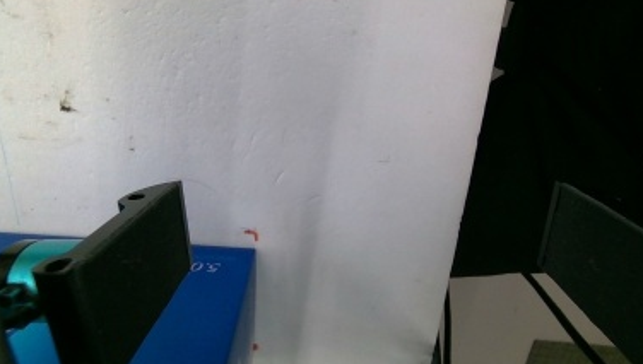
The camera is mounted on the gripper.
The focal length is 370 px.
box visible? Write 1 for yes and 0 for no. 1
What's the length of the vector from the point at (392,351) to the point at (621,33)? [centimetres] As the crow flies, the point at (392,351) to the point at (621,33) is 30.5 centimetres.
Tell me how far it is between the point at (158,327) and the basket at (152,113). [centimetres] No basket in view, so I can't say.
